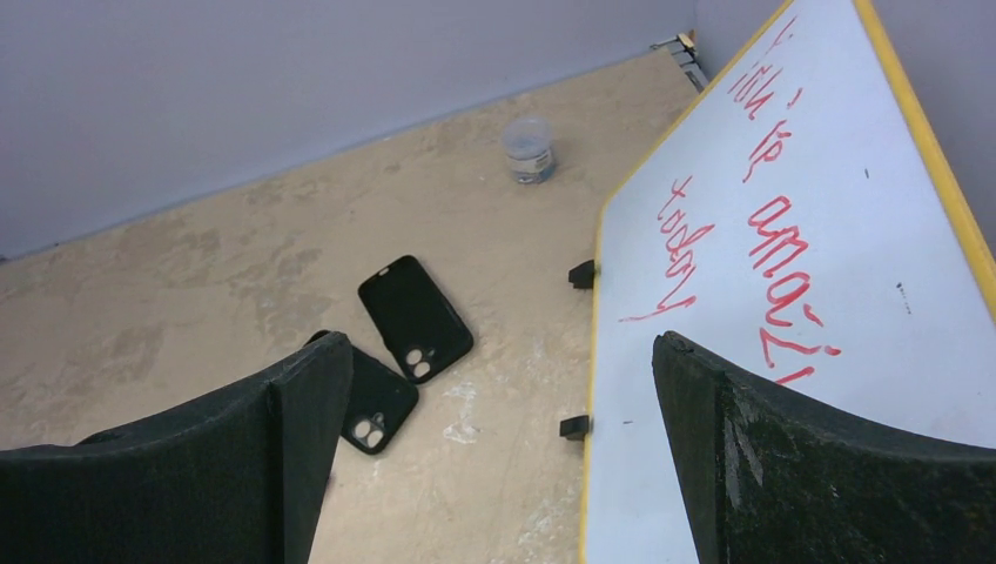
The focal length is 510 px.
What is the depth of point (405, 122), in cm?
74.6
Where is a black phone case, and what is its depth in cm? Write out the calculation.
Location: (426, 335)
Edge pixels: (383, 339), (445, 298)
Size in the image = √((445 - 383)² + (339 - 298)²) = 74 px
Actual size ≈ 7.6 cm
Depth = focal length × actual size / size in the image = 510 × 7.6 / 74 = 52.4 cm
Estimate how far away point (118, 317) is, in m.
0.65
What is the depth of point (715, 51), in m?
0.64
